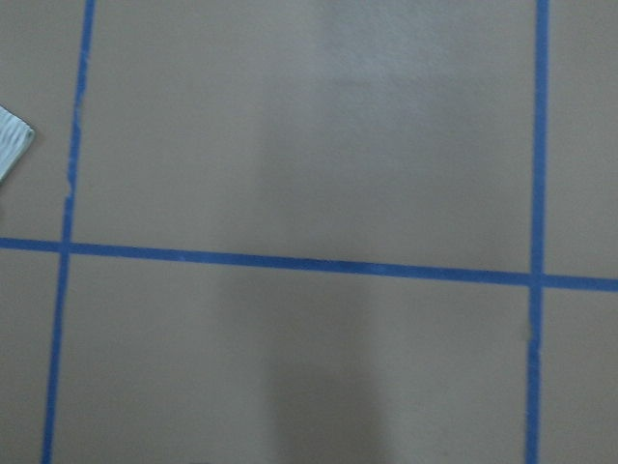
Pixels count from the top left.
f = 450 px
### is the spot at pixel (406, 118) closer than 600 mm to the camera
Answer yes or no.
Yes

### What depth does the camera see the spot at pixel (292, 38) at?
I'd estimate 387 mm.

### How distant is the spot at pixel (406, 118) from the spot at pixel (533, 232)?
They're about 136 mm apart.

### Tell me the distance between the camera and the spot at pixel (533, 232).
Maybe 352 mm.

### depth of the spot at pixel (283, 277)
Somewhere near 376 mm.

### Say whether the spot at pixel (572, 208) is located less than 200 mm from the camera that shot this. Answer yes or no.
No

